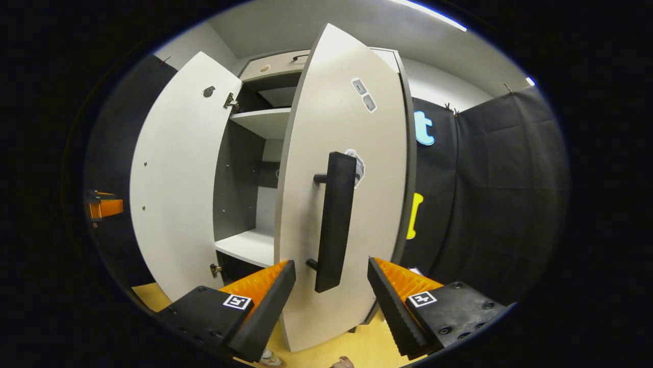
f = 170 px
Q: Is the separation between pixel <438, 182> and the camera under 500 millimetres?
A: No.
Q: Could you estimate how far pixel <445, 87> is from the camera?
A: 90 centimetres.
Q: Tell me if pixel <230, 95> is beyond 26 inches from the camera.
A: No.
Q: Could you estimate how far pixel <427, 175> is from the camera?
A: 84 centimetres.
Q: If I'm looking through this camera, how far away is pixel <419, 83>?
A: 93 centimetres.
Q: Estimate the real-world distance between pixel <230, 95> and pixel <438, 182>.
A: 112 centimetres.
